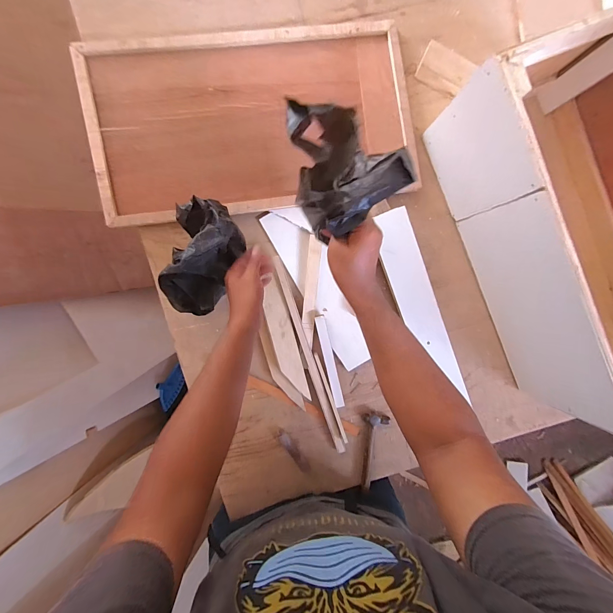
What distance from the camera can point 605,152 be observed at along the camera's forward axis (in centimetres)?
57.6

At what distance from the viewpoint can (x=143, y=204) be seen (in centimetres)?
59.7

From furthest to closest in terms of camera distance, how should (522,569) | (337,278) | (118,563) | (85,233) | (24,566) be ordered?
(85,233), (24,566), (337,278), (118,563), (522,569)

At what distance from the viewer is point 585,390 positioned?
52.2cm

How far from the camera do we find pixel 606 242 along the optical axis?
638 millimetres

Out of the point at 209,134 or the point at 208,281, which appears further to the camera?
the point at 209,134

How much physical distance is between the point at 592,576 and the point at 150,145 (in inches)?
31.63

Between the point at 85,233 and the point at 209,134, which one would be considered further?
the point at 85,233

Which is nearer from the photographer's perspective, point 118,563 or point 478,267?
point 118,563

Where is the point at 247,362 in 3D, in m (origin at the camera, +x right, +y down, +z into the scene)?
(-0.092, 0.088, 0.483)

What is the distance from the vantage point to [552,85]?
0.596 metres

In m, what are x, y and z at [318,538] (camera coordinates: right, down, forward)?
(0.016, 0.291, 0.386)

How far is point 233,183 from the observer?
1.999 ft

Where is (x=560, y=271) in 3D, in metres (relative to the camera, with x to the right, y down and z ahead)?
(0.435, -0.060, 0.524)

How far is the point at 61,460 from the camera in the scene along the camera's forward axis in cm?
87.5

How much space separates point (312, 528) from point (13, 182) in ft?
4.051

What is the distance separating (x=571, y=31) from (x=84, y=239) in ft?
4.114

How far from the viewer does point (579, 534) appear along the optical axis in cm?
129.7

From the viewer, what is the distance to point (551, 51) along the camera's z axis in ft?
1.471

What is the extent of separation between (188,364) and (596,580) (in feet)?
2.040

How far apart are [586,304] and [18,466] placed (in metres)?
1.250

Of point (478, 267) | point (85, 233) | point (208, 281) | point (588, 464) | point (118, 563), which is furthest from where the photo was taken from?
point (588, 464)

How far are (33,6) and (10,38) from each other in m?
0.151
